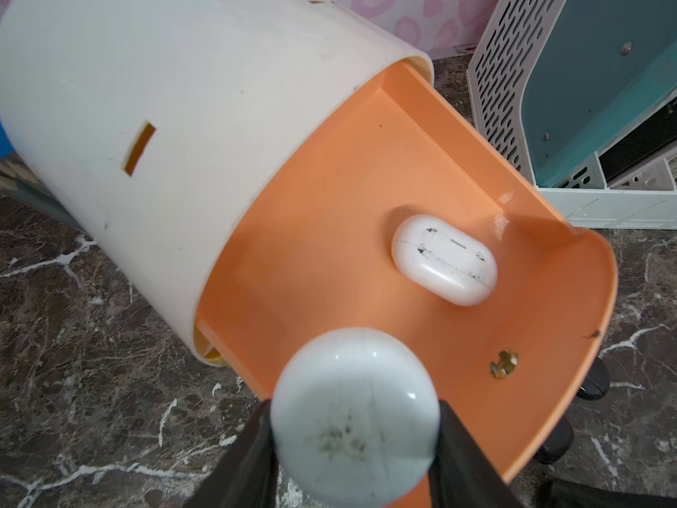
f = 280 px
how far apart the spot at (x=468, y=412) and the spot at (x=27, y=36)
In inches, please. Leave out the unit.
10.7
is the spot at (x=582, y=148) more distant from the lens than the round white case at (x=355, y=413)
Yes
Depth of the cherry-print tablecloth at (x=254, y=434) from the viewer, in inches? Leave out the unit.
Cherry-print tablecloth not visible
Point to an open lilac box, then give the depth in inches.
Not found
